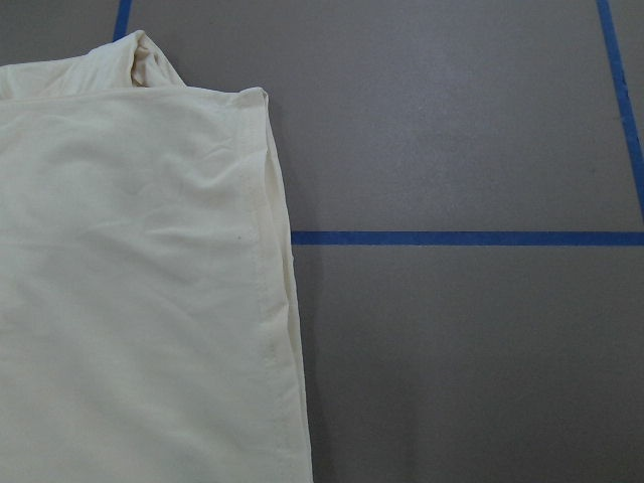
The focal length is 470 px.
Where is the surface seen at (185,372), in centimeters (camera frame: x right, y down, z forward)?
(-8.6, 8.3, 29.2)

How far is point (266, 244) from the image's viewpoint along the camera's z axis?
314 millimetres

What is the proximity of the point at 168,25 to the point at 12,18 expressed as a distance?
13.3 cm

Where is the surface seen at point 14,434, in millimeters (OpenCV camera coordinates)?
(-184, 116, 276)

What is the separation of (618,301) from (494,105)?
0.164m

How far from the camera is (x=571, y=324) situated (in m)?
0.303

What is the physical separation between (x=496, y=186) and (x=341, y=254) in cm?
12.2

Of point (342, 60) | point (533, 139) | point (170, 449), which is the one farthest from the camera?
point (342, 60)

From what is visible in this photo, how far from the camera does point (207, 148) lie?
0.344m

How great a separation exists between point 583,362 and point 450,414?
0.302ft

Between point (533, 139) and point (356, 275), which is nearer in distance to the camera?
point (356, 275)

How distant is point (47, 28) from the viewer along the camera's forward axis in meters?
0.383

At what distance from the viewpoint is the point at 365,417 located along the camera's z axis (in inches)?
11.32

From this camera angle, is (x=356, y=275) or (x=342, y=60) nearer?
(x=356, y=275)

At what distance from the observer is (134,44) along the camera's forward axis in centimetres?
36.7

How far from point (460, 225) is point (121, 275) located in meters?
0.232

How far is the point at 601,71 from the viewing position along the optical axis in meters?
0.362

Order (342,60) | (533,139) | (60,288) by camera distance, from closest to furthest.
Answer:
(60,288) < (533,139) < (342,60)

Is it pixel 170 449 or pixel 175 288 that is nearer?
pixel 170 449

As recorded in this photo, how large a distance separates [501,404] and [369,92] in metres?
0.239

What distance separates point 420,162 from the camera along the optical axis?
0.341m

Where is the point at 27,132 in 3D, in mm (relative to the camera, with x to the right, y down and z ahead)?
(-224, -82, 352)

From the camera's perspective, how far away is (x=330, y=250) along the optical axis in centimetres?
32.2
